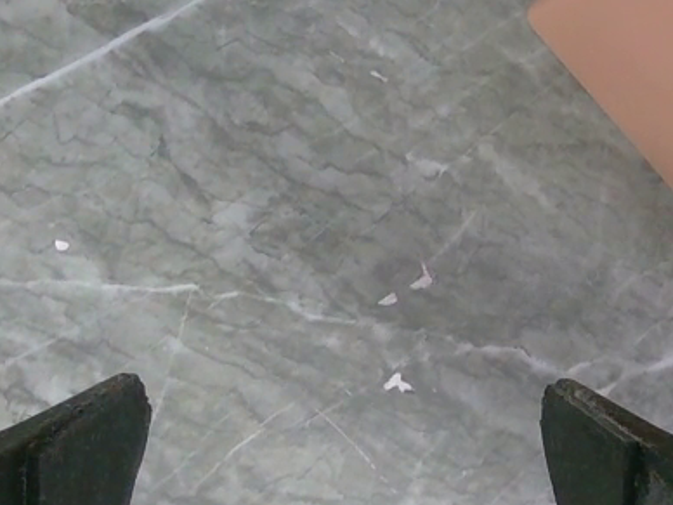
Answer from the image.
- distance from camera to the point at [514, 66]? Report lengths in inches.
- The depth is 10.8 inches.
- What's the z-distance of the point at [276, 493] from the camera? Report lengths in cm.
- Depth: 25.2 centimetres.
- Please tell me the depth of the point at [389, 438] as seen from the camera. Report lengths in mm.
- The depth is 262 millimetres.
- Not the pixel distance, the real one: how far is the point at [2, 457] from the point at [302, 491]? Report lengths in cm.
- I'd say 17.6 centimetres.
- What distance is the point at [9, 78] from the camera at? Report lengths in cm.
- It's roughly 23.2 centimetres from the lens.
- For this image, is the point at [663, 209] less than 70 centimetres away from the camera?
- yes
